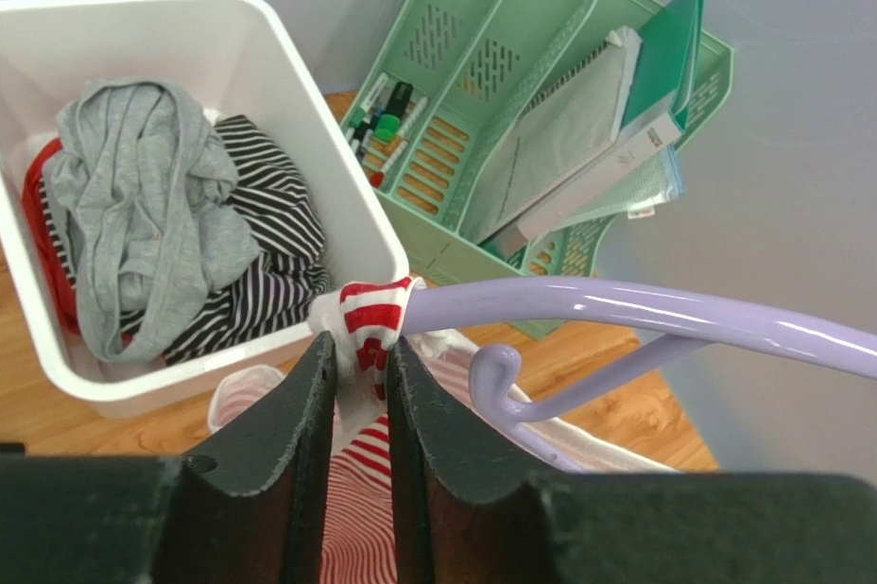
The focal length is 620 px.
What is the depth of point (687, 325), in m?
0.142
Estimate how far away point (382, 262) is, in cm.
51.6
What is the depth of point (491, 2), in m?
0.694
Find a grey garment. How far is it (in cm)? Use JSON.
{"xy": [140, 173], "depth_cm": 47.0}
